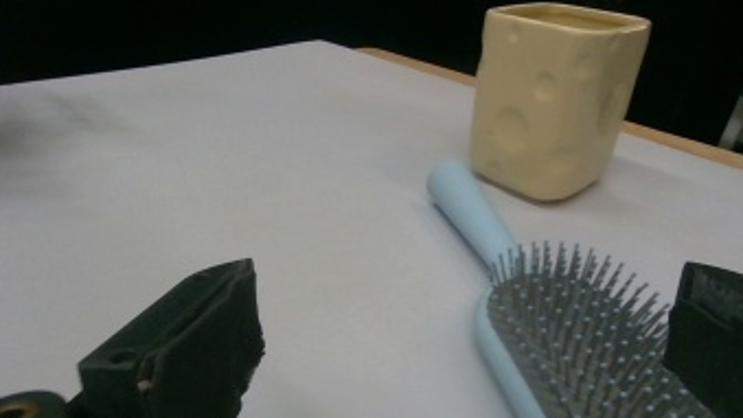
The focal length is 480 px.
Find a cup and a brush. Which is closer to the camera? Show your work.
Cup: at (555, 97), depth ≈ 27.6 cm
Brush: at (590, 366), depth ≈ 17.6 cm
Compare the depths: 17.6 < 27.6
Closer to the camera: brush
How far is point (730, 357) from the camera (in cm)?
7.4
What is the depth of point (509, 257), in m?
0.242
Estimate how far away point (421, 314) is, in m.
0.231
